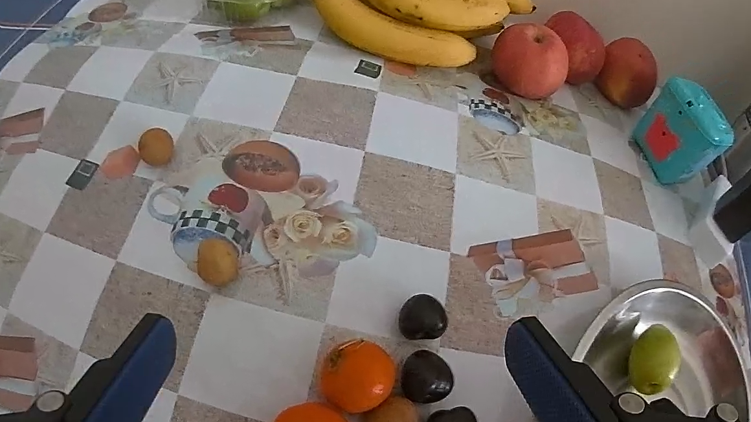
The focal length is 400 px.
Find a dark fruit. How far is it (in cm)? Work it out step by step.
Location: (421, 315)
Edge pixels: (398, 316), (447, 316)
Apparent span = 447 - 398 = 49 px
Real span ≈ 2.6 cm
Depth = focal length * real span / apparent span = 400 * 2.6 / 49 = 21.2 cm
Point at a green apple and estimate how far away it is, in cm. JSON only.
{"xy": [655, 356], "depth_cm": 18.2}
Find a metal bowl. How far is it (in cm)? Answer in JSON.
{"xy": [666, 306], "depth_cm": 20.5}
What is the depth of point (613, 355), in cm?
20.3
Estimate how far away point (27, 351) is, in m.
0.17
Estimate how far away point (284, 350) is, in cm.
20.0
